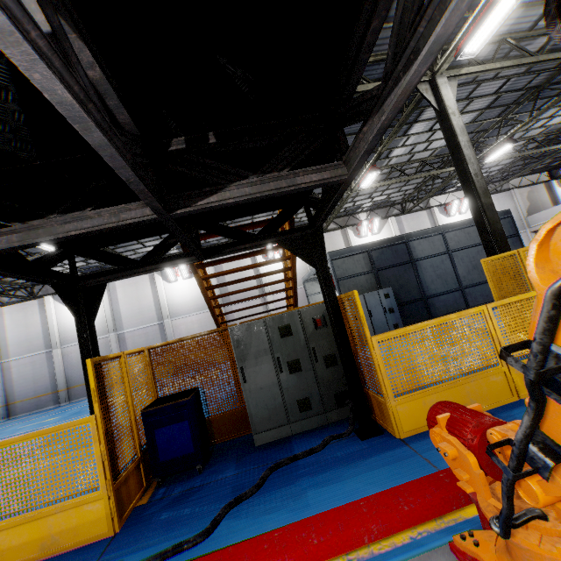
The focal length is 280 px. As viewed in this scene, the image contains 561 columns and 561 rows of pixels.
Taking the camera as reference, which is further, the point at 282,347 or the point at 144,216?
the point at 282,347

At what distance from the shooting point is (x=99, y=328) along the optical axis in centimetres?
2108

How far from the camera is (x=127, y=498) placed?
4035 mm

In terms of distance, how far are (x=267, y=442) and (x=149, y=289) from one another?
770 inches

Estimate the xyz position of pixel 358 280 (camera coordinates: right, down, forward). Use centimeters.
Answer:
(373, -2, 1334)

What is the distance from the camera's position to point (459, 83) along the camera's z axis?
435 inches

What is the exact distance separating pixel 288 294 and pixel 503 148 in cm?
1511

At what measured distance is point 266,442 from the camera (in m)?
5.11

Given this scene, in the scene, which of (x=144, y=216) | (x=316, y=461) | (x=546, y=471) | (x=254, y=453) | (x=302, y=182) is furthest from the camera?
(x=254, y=453)

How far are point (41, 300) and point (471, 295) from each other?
2820 cm

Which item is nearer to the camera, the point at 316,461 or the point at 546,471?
the point at 546,471

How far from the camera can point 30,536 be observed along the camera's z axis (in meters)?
3.54

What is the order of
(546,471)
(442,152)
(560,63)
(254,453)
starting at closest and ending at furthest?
(546,471), (254,453), (560,63), (442,152)

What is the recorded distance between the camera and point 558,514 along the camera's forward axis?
143 centimetres

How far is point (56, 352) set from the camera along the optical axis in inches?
802

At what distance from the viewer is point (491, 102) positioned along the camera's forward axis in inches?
509

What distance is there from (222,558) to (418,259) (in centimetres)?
1406

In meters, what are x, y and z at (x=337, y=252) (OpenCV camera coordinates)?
(2.74, -1.36, 13.41)

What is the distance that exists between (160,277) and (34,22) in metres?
22.3

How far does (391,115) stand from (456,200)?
2653 cm

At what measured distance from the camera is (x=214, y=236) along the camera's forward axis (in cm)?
539

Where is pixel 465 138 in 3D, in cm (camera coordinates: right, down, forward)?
(547, -418, 828)

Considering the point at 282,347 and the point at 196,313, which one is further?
the point at 196,313
